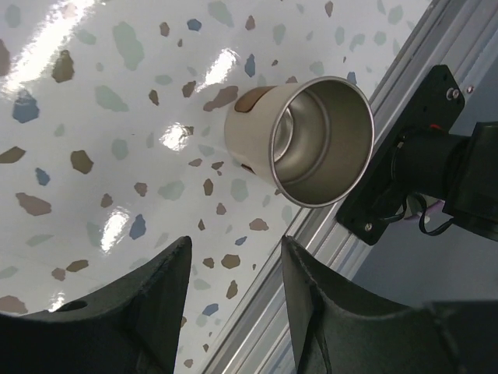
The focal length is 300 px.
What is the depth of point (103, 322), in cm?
5.7
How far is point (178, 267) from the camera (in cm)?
11.6
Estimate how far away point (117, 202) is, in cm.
21.4
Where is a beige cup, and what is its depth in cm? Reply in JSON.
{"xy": [303, 136], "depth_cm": 24.5}
